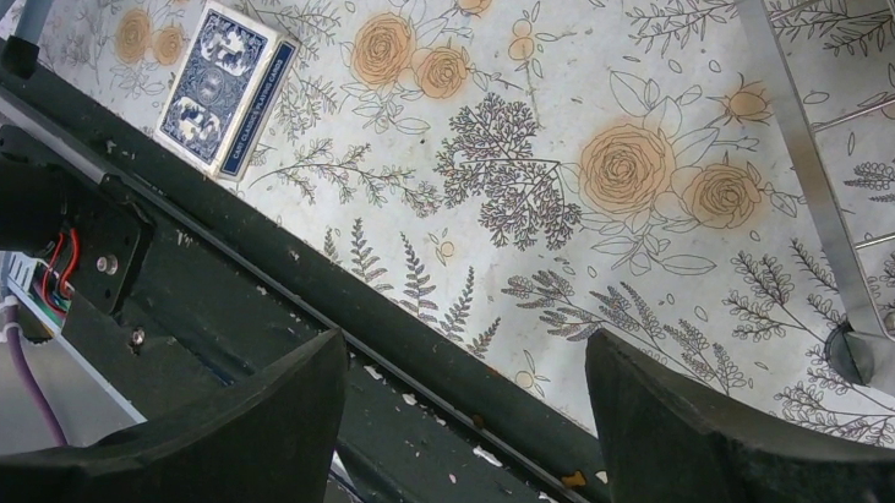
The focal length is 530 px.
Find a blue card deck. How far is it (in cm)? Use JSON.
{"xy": [238, 58], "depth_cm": 30.1}
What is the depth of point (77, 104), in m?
0.398
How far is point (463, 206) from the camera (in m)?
0.260
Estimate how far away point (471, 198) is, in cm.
25.8
